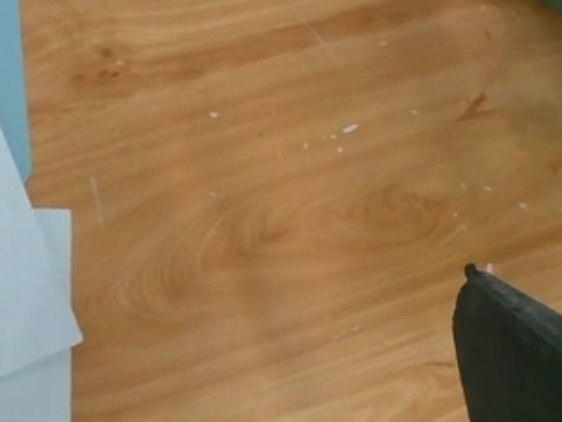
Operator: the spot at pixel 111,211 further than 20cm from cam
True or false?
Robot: true
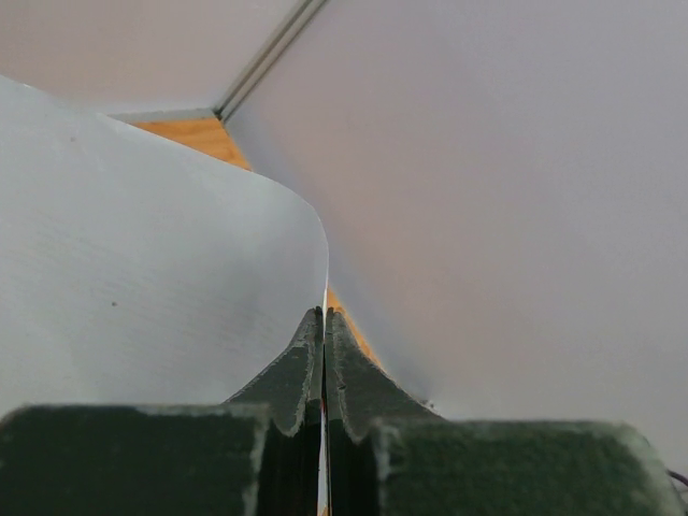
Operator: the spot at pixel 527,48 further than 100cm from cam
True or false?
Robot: false
